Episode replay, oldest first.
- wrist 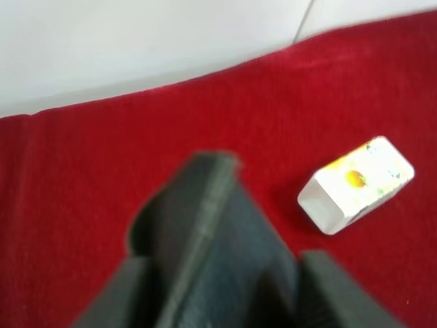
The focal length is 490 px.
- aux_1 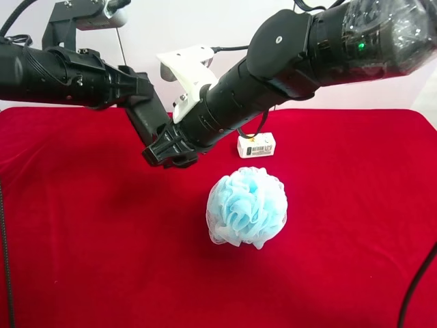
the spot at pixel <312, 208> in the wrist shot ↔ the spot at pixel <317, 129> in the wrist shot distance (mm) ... 107
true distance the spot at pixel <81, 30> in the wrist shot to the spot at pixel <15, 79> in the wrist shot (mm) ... 64
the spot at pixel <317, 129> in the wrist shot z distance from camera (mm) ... 420
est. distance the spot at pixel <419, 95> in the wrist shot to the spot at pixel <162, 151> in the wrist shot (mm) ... 248
